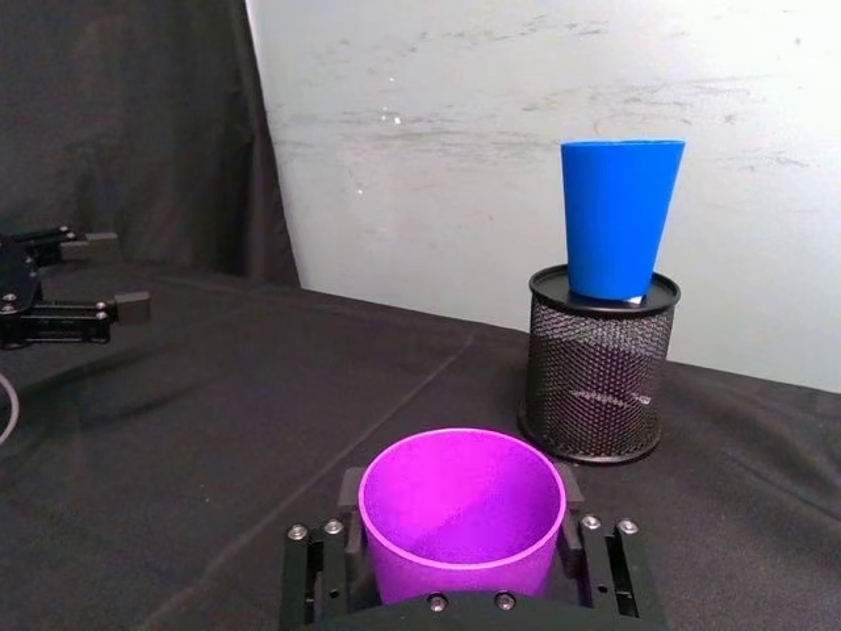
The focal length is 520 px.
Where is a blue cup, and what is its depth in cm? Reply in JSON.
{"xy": [618, 180], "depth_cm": 25.5}
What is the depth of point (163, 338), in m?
0.498
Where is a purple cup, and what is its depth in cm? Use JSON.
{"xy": [463, 506], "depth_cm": 16.5}
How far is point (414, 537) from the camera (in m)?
0.164
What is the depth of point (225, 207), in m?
0.894
